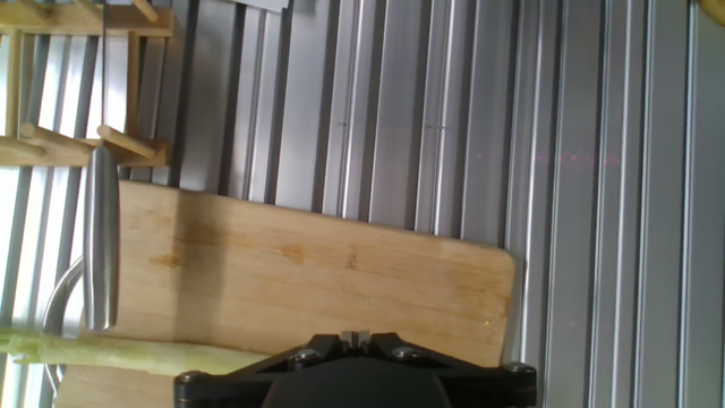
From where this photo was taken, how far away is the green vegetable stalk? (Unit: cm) 37.9
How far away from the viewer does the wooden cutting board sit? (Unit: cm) 40.1
